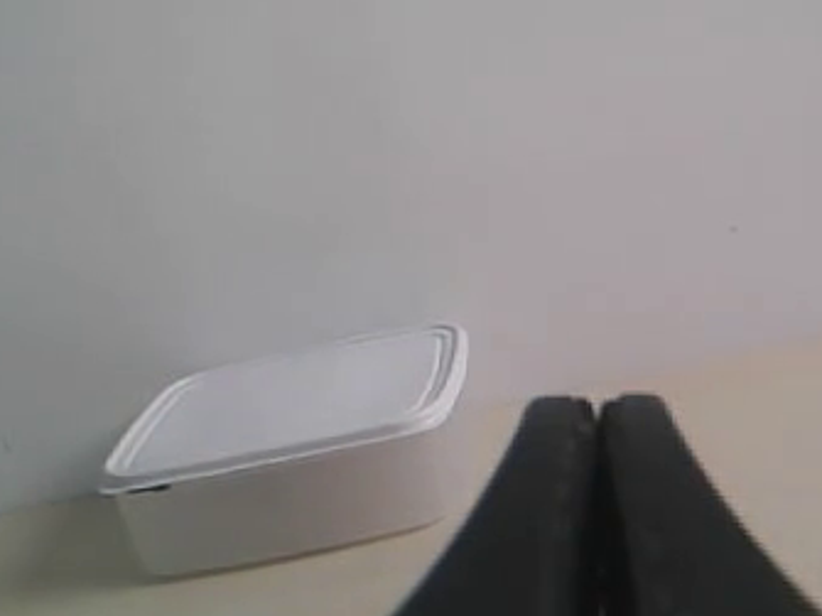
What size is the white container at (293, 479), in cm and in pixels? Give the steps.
Real span ≈ 18.6 cm
Opposite edges: (103, 495), (451, 422)
Apparent span = √((451 − 103)² + (495 − 422)²) = 356 px
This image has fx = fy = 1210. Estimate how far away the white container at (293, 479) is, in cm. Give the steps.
Depth = focal length × real span ÷ apparent span = 1210 × 18.6 ÷ 356 = 63.2 cm
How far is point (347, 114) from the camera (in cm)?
69.9
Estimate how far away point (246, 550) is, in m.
0.64
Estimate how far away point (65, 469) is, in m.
0.76
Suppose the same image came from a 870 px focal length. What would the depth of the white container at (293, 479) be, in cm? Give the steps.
Depth = focal length × real span ÷ apparent span = 870 × 18.6 ÷ 356 = 45.5 cm
